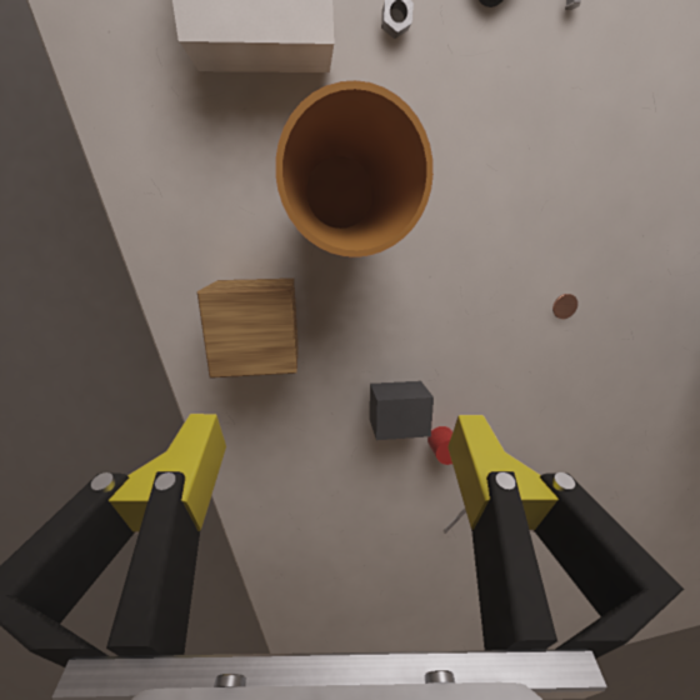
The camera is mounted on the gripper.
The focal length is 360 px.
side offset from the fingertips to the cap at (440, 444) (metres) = right 0.08
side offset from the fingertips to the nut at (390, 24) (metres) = right 0.03
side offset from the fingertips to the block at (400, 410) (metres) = right 0.04
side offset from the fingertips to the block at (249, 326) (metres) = left 0.05
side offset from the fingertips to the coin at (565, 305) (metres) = right 0.17
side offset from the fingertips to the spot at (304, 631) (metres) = left 0.04
